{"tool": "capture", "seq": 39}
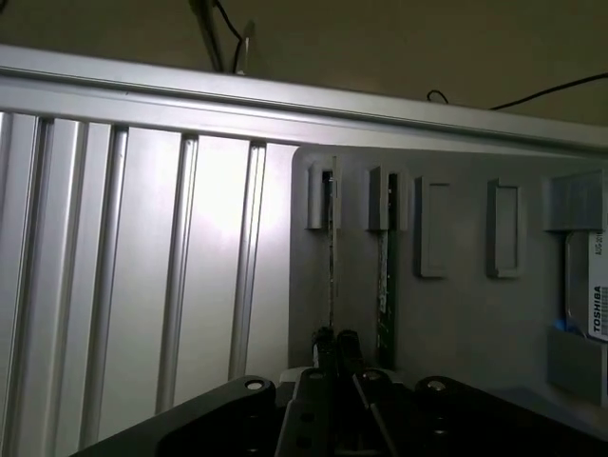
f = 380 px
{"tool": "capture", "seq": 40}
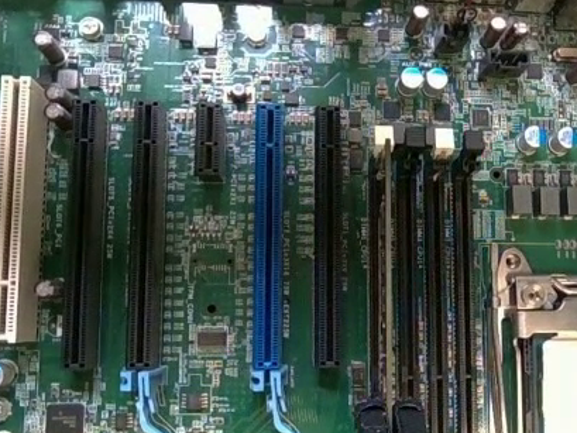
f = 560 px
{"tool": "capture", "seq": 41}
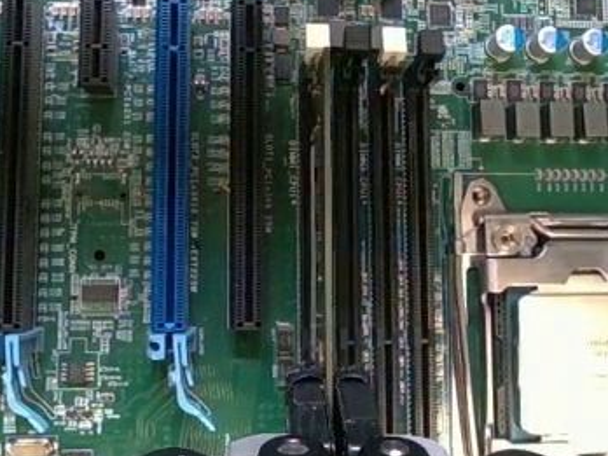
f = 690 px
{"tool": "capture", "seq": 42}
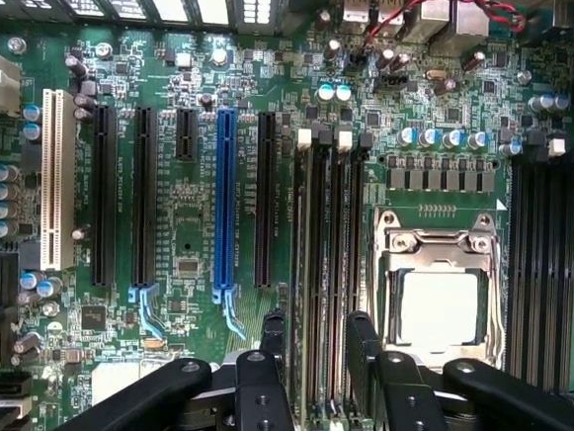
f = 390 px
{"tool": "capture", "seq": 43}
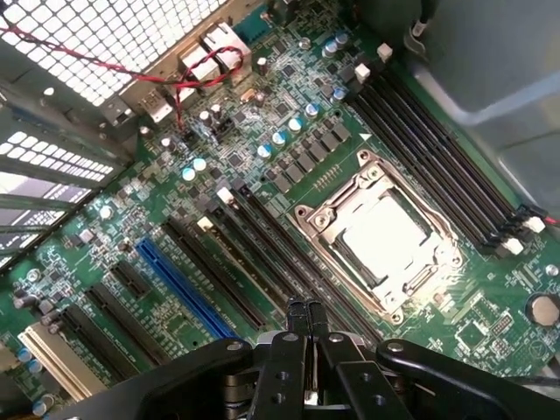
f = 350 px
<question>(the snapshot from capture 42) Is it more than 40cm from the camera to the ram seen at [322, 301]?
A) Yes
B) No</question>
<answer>B</answer>
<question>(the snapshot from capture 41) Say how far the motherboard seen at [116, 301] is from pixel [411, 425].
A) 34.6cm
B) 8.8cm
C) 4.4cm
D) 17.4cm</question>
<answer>B</answer>
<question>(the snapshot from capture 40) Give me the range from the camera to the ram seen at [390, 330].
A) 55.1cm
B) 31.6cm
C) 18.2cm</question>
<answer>C</answer>
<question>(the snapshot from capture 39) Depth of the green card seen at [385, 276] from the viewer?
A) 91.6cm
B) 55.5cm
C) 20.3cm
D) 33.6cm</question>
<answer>C</answer>
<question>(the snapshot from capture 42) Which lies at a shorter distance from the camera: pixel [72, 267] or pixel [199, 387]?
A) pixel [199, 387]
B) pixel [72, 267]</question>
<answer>A</answer>
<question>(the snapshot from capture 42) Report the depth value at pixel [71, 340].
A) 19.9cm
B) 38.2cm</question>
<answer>A</answer>
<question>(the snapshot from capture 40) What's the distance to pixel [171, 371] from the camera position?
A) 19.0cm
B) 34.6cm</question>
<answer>A</answer>
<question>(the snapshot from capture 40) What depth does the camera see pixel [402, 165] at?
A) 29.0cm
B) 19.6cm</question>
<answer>B</answer>
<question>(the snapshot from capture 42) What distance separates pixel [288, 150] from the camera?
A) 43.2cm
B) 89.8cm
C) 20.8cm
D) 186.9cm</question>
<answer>C</answer>
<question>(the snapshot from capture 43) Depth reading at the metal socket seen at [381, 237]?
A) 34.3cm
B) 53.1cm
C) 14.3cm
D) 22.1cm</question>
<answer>D</answer>
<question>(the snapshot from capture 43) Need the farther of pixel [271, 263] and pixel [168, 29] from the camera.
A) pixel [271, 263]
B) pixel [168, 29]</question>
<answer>A</answer>
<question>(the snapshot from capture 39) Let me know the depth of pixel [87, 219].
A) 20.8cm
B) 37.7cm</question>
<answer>A</answer>
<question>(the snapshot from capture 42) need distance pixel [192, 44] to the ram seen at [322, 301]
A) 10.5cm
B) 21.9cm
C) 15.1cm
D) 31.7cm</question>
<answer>C</answer>
